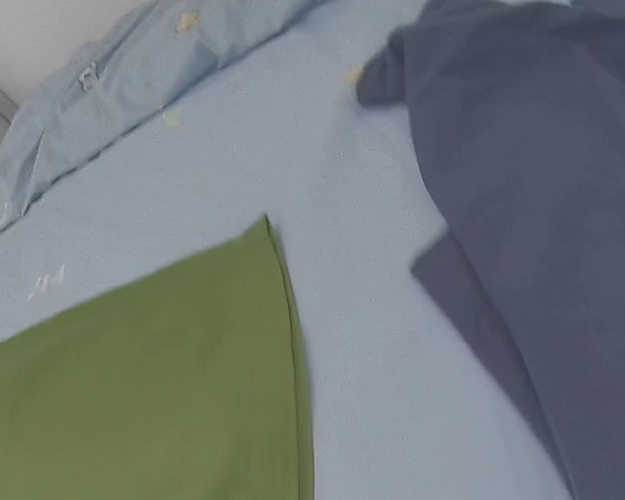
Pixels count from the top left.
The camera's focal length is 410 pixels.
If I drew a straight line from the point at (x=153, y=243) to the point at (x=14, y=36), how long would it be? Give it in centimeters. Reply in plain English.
The Euclidean distance from the point at (x=153, y=243) to the point at (x=14, y=36) measures 147.7 centimeters.
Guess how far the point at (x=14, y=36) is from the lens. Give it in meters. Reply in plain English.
The point at (x=14, y=36) sits 1.199 meters from the camera.
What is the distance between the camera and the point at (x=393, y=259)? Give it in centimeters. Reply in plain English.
The distance between the lens and the point at (x=393, y=259) is 21.8 centimeters.
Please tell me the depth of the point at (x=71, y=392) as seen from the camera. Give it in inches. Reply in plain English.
The point at (x=71, y=392) lies at roughly 8.7 inches from the camera.
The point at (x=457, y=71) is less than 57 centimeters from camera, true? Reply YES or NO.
YES
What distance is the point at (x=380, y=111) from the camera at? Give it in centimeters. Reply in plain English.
From the lens, the point at (x=380, y=111) is about 30.2 centimeters away.
